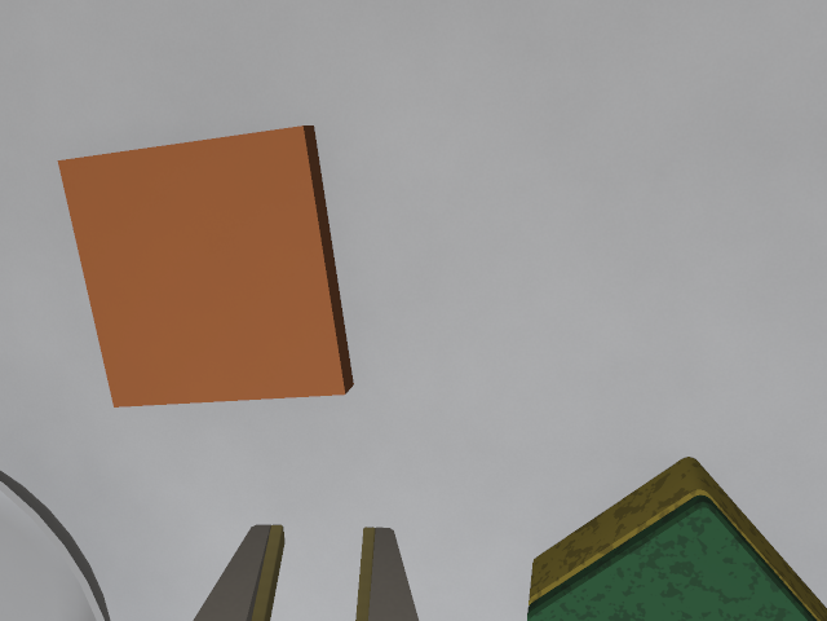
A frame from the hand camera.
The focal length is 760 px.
Sideways adjustment for the tile located at (211, 269) in cm? Reply in plain English. For the tile located at (211, 269): 4.9 cm to the left.
Would moving the gripper 10 cm in its pointing direction leave it still before point (100, 43)? Yes
From the tips of the fingers, how far is it to point (14, 342) in cm? Reply in plain English. That's about 19.3 cm.
does the tool need to go right to center on point (100, 43) No
how far ahead of the gripper tips is the tile located at (211, 269) along its axis
Answer in cm. Reply in plain English. 11.9 cm ahead.
Which direction and how far sideways to align the fingertips with point (704, 422) in cm? Reply in plain English. 9.8 cm to the right, more or less.
